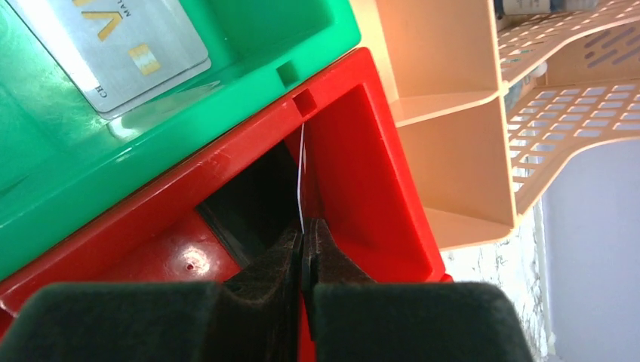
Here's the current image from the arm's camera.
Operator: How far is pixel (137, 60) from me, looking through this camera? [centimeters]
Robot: around 13.6 centimeters
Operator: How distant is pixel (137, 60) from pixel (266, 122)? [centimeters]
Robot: around 8.1 centimeters
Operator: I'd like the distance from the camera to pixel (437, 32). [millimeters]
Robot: around 166 millimeters
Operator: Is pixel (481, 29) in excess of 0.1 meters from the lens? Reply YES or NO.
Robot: YES
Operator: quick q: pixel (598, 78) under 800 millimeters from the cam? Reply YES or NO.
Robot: YES
